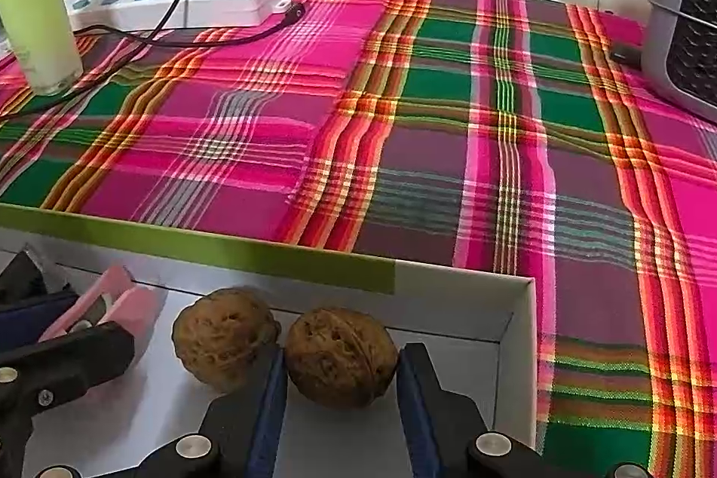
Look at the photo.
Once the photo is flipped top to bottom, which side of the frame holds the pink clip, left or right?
left
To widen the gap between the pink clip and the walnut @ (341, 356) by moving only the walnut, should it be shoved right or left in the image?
right
